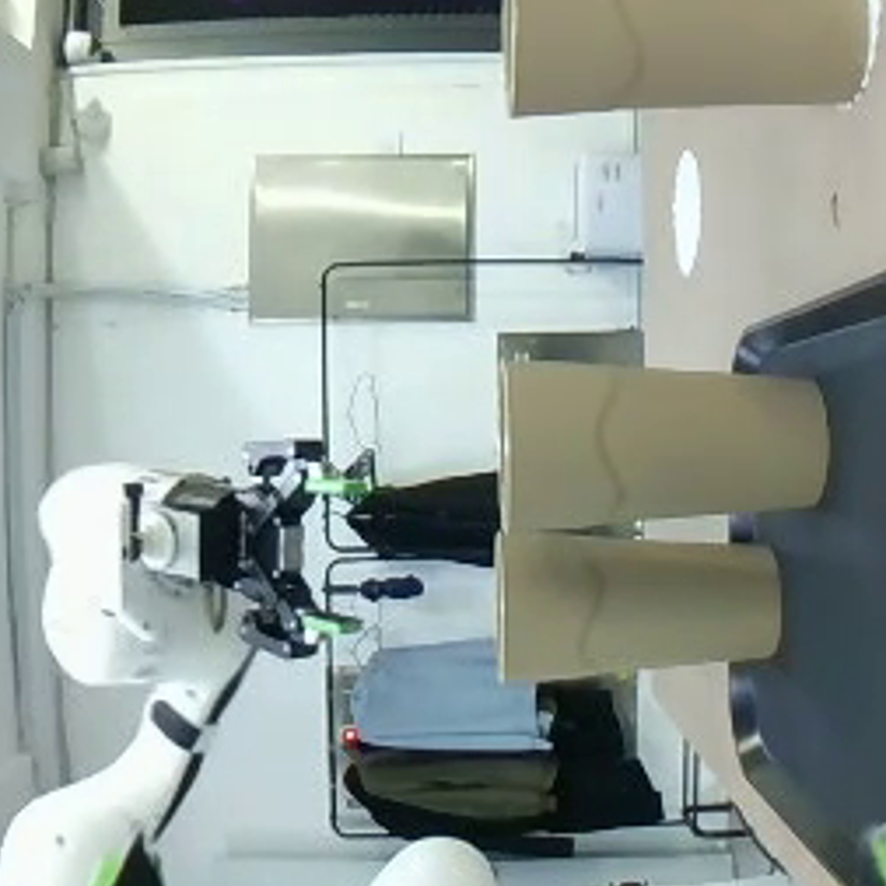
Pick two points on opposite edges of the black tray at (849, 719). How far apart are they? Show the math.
True size ≈ 26.1 cm
Edges: (847, 292), (847, 880)
Apparent size = 880 - 292 = 588 px
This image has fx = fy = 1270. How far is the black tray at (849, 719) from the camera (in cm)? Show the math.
Distance = focal length · true size / apparent size = 1270 · 26.1 / 588 = 56.4 cm
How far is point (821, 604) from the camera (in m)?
0.606
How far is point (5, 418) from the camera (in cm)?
400.9
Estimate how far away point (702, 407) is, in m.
0.591
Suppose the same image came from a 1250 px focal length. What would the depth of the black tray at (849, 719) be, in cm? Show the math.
Distance = focal length · true size / apparent size = 1250 · 26.1 / 588 = 55.5 cm
